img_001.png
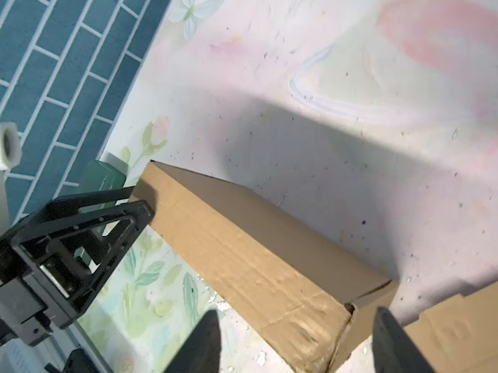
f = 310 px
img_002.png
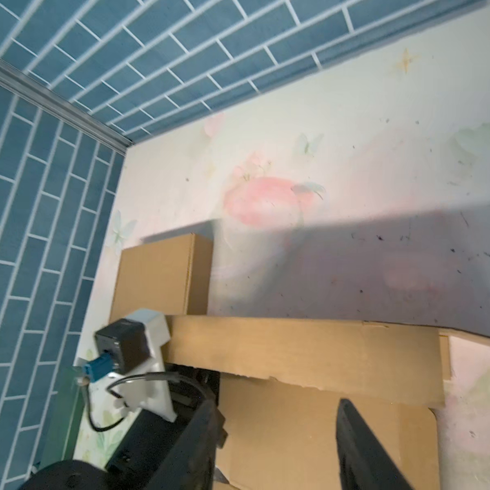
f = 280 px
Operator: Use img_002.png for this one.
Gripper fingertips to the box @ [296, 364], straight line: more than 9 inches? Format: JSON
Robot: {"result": false}
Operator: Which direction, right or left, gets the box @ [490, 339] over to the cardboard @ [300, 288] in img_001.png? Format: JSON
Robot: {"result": "left"}
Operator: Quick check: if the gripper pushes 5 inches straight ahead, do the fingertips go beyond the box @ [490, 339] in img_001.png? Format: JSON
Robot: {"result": true}
